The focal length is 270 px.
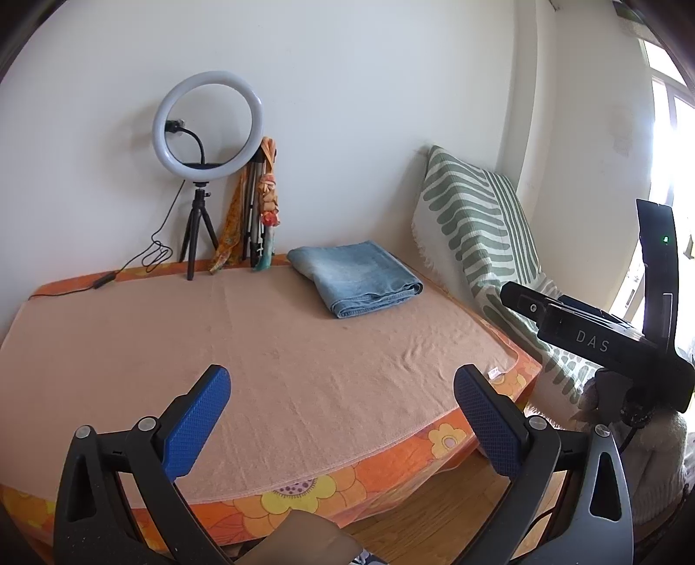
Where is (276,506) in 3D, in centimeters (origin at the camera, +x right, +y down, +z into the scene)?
(-7.2, 23.5, 21.1)

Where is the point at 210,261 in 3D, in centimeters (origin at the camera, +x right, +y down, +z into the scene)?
(-30.9, -6.1, 57.1)

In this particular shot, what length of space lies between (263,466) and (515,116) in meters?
1.426

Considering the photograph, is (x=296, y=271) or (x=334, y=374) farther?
(x=296, y=271)

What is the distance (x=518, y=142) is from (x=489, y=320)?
33.62 inches

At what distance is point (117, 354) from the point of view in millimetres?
310

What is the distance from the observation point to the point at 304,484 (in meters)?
0.244

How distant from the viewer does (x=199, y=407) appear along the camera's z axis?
0.080 metres

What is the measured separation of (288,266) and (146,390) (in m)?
0.432

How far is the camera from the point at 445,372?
0.455 m

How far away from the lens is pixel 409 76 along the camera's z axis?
1.714 feet

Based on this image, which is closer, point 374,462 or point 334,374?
point 374,462

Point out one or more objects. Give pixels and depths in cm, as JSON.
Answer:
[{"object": "tripod", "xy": [206, 126], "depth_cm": 37.9}, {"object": "peach towel", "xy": [261, 348], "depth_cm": 41.5}, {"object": "blue denim pants", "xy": [356, 278], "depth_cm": 58.1}, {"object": "scarf", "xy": [265, 209], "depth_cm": 47.8}]

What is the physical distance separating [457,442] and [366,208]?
0.589 m

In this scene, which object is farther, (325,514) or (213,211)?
(213,211)

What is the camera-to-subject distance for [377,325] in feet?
1.730

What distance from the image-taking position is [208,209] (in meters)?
0.509

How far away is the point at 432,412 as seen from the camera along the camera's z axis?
14.70 inches
